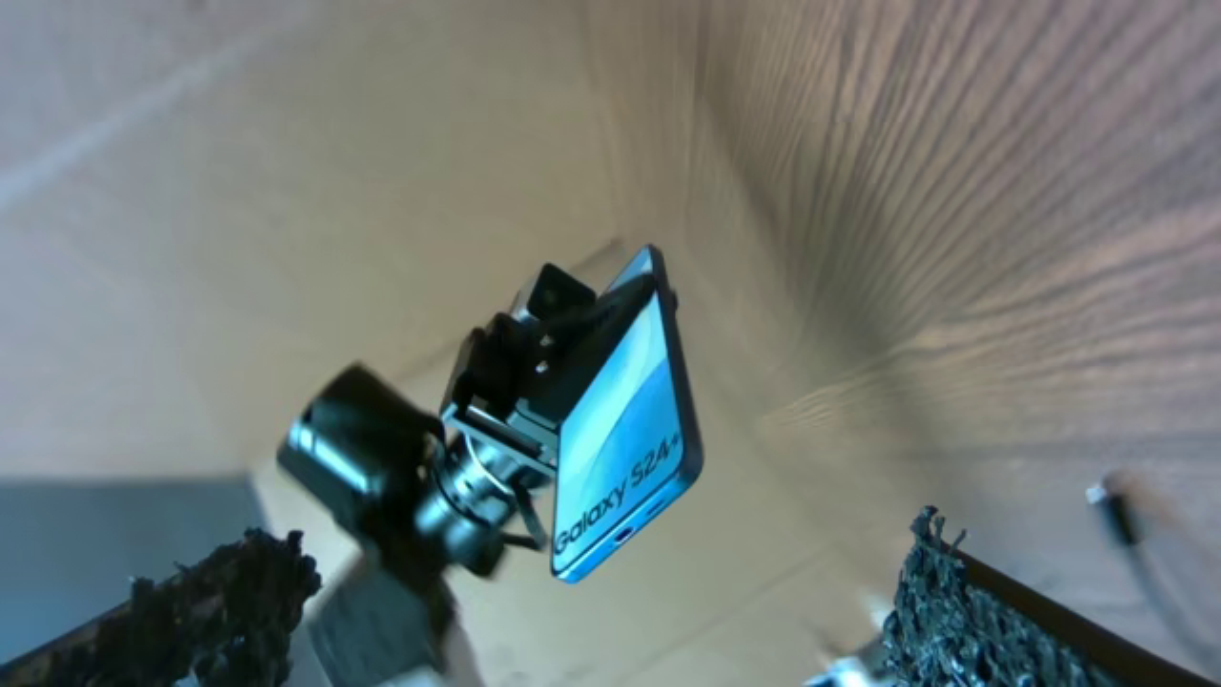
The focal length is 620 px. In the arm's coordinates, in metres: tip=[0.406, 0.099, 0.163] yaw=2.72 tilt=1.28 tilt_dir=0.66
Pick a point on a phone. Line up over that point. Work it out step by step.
Phone: at (630, 464)
Spot straight below the gripper: right of the picture
Error right in the picture ~ -0.003 m
Error up in the picture ~ -0.114 m
Picture right, in the arm's axes = (cos(yaw), sin(yaw)) = (cos(2.72), sin(2.72)) = (-0.912, 0.409)
Picture up, in the arm's axes = (-sin(yaw), cos(yaw)) = (-0.409, -0.912)
Move = error right * picture right + error up * picture up = -0.003 * (-0.912, 0.409) + (-0.114) * (-0.409, -0.912) = (0.049, 0.103) m
Goal = tip + move = (0.406, 0.099) + (0.049, 0.103) = (0.455, 0.202) m
Length of the move = sqrt(0.049**2 + 0.103**2) = 0.114 m
Already lined up (within 0.02 m)? 0.114 >= 0.02, so no
